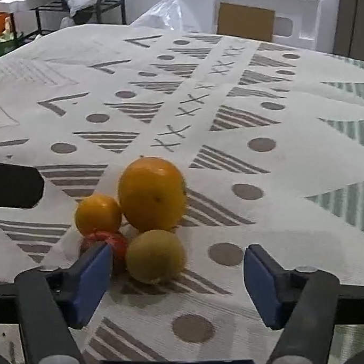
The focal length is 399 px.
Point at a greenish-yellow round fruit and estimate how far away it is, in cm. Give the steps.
Position in the image: (155, 256)
Edges: (125, 265), (184, 249)
Apparent span = √((184 − 125)² + (265 − 249)²) = 61 px
Actual span ≈ 2.8 cm
Distance = focal length × actual span / apparent span = 399 × 2.8 / 61 = 18.3 cm
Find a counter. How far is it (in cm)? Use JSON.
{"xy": [325, 103], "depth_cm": 31.8}
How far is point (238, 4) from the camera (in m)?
1.586
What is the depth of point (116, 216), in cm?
20.3
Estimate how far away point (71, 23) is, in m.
1.852
